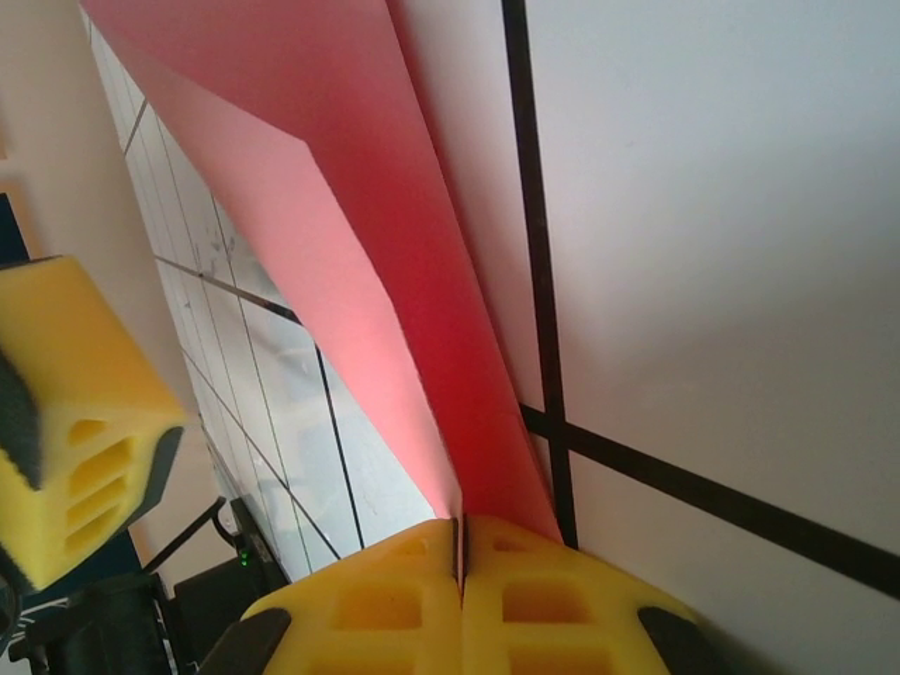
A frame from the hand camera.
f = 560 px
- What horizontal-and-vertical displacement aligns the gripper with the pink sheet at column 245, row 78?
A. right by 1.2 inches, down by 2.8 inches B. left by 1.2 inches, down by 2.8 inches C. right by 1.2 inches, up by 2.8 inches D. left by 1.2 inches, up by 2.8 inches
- D. left by 1.2 inches, up by 2.8 inches
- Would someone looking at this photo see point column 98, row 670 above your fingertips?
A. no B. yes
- A. no
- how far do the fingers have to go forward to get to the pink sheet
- 0.6 inches
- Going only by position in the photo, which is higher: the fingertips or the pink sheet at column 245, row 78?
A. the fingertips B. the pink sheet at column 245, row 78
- B. the pink sheet at column 245, row 78
